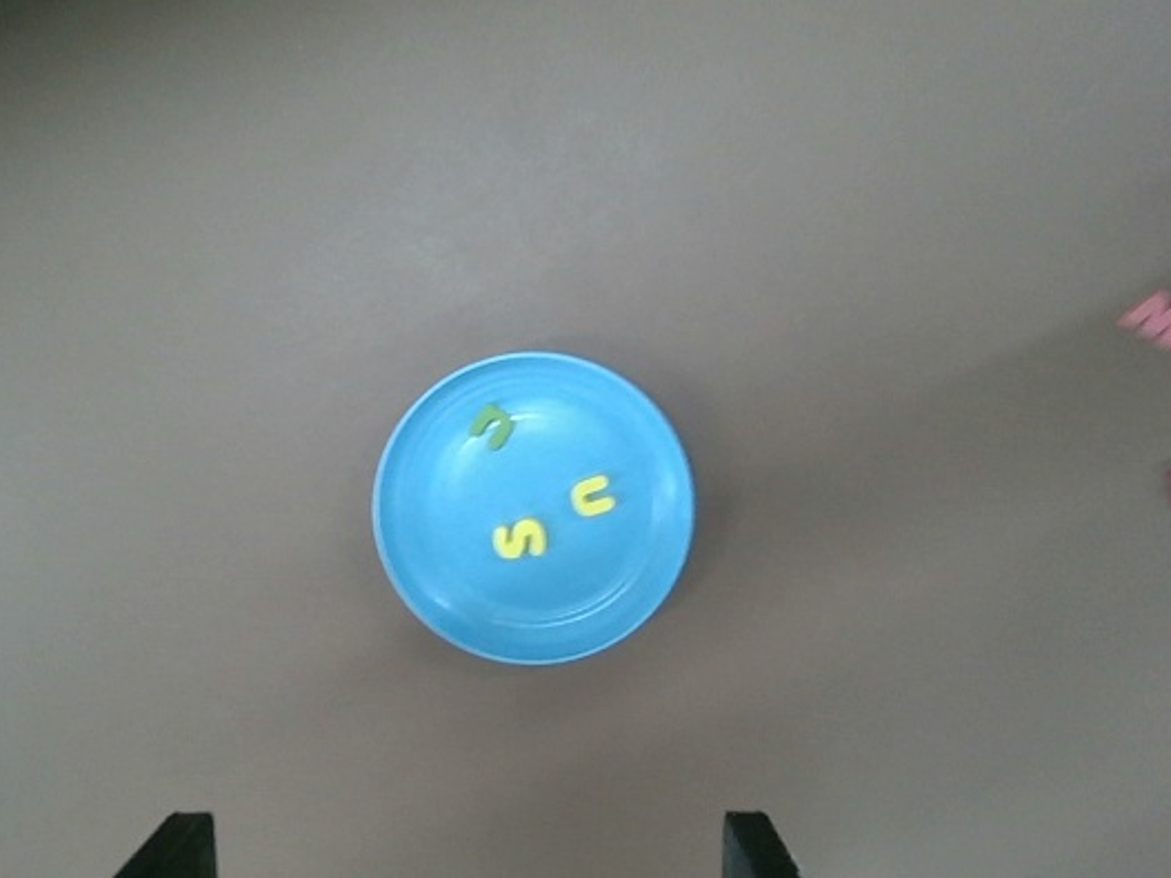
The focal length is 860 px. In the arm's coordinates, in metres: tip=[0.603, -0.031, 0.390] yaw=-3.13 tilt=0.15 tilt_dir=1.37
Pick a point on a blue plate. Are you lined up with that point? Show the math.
Blue plate: pixel (452, 572)
Spot straight below the gripper: (529, 458)
Gap right in the picture ≈ -0.052 m
Gap up in the picture ≈ -0.072 m
Picture right, in the arm's axes = (cos(yaw), sin(yaw)) = (cos(-3.13), sin(-3.13)) = (-1.000, -0.012)
Picture up, in the arm's axes = (-sin(yaw), cos(yaw)) = (0.012, -1.000)
Move = gap right * picture right + gap up * picture up = -0.052 * (-1.000, -0.012) + (-0.072) * (0.012, -1.000) = (0.051, 0.073) m
New position = tip + move = (0.603, -0.031) + (0.051, 0.073) = (0.654, 0.042) m
Length of the move = sqrt(0.051^2 + 0.073^2) = 0.089 m
Lined up (within 0.02 m)? 0.089 >= 0.02, so no
